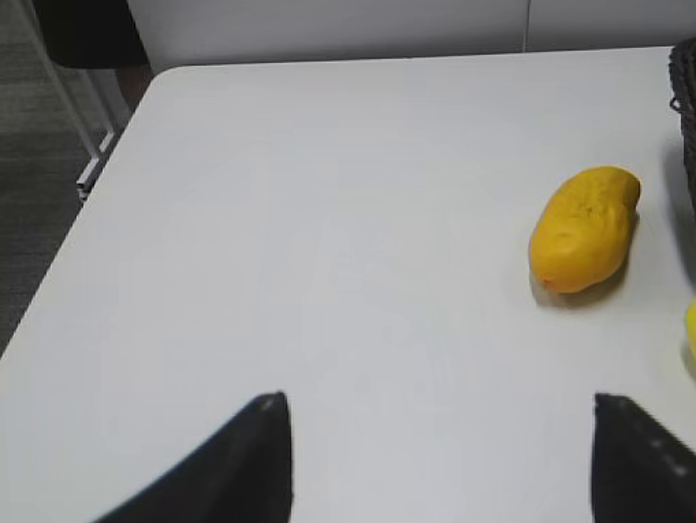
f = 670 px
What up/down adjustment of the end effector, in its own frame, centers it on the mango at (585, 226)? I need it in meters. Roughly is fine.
Down 0.07 m
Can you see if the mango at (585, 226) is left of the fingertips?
No
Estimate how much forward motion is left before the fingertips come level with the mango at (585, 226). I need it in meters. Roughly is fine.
0.32 m
